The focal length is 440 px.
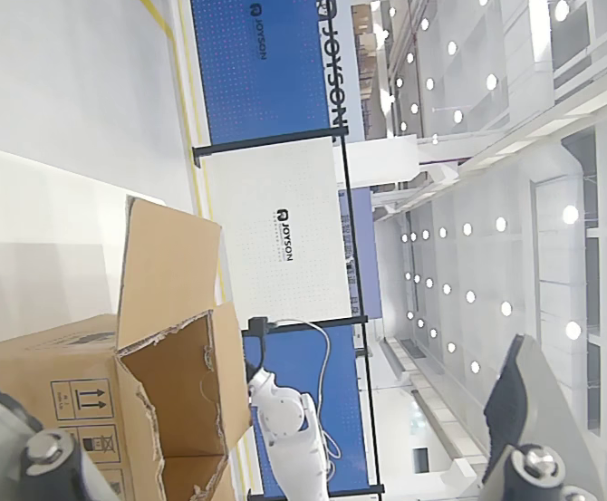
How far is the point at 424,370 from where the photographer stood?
7085mm

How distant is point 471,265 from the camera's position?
22.110 feet

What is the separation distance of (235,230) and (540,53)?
3.71m

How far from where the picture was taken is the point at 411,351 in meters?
7.29

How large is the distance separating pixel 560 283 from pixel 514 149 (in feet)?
5.49

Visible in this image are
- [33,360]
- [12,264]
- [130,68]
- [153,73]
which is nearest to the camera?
[33,360]

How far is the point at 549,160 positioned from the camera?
5021mm

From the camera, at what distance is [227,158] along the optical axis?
3352 millimetres

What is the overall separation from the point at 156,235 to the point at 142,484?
0.20 meters

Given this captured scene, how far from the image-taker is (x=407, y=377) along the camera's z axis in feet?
22.22

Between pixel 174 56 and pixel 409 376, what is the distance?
554.7 cm

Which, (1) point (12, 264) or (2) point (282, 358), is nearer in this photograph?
(1) point (12, 264)

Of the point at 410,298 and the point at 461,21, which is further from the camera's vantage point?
the point at 410,298

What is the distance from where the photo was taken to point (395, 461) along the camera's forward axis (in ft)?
19.46

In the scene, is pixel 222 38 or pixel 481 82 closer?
pixel 222 38

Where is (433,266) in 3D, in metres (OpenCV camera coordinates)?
(2.140, 0.269, 7.200)

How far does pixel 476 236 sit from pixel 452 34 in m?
2.76

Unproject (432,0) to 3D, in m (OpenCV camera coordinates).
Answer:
(1.844, -3.547, 6.703)

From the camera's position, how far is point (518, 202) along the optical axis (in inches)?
218.41

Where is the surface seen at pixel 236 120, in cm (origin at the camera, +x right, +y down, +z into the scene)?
(-48.3, -93.3, 332.3)

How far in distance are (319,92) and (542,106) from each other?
109.33 inches

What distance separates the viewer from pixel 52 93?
1.68 m

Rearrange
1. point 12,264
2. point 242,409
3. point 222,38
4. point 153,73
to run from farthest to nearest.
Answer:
point 222,38, point 153,73, point 242,409, point 12,264
